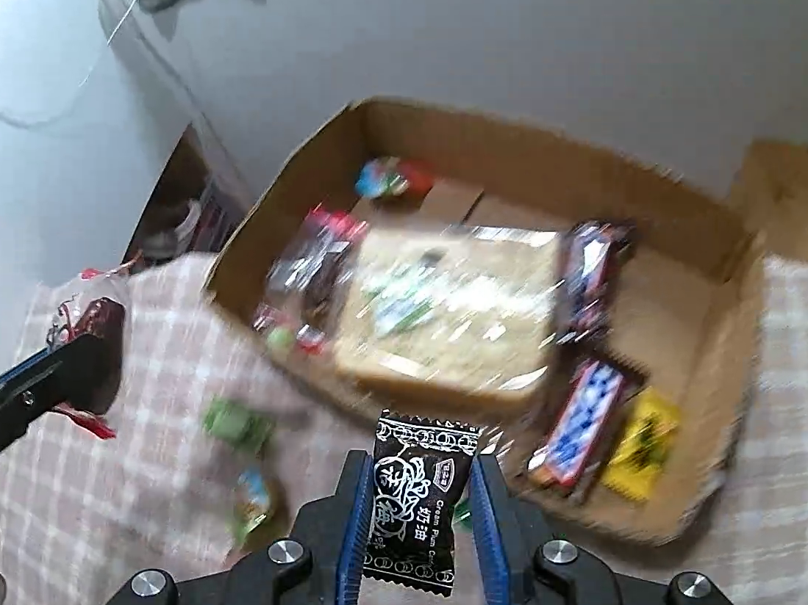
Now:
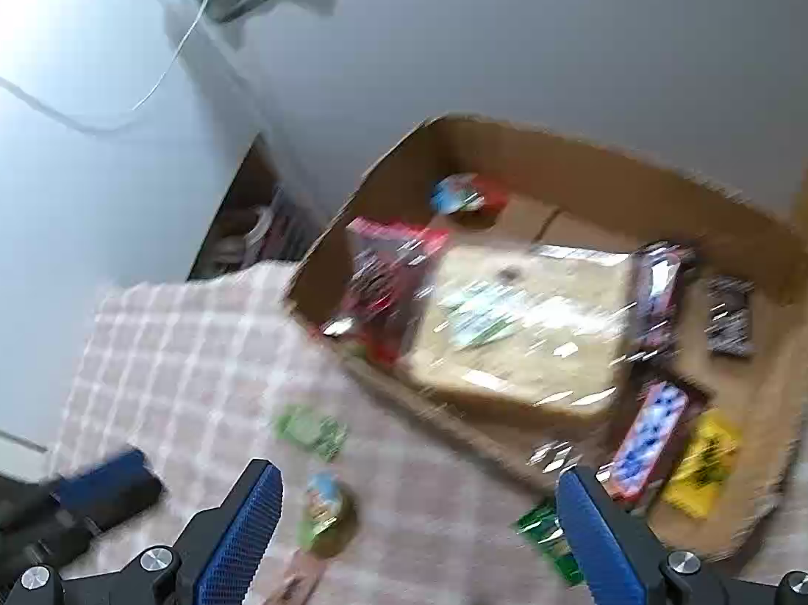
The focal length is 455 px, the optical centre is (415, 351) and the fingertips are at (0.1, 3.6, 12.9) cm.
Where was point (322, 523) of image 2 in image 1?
[253, 521]
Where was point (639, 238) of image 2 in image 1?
[569, 218]
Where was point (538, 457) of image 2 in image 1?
[468, 443]
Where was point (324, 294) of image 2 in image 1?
[246, 284]
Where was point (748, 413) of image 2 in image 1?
[686, 392]
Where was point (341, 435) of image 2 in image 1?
[268, 428]
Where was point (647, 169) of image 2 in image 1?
[577, 149]
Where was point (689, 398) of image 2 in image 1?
[625, 378]
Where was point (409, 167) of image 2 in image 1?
[331, 152]
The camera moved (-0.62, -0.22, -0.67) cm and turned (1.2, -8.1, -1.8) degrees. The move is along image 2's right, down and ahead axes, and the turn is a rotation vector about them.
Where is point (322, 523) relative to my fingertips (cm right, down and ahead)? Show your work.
Match in image 1: (253, 521)
Lens distortion: too large to triangulate
Estimated depth: about 22.9 cm
Right of the camera: about -5.0 cm
Down from the camera: about 9.3 cm
Offset = (right, down, depth) - fingertips = (-5.0, 9.3, 22.9) - (0.1, 3.6, 12.9) = (-5.1, 5.7, 10.0) cm
Is that point where the fingertips would close? no
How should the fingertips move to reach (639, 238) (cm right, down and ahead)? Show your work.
Match in image 1: (569, 218)
Lens distortion: too large to triangulate
Estimated depth: about 25.1 cm
Right of the camera: about 13.8 cm
Down from the camera: about -7.0 cm
Offset = (right, down, depth) - fingertips = (13.8, -7.0, 25.1) - (0.1, 3.6, 12.9) = (13.7, -10.6, 12.2) cm
Is that point where the fingertips would close? no
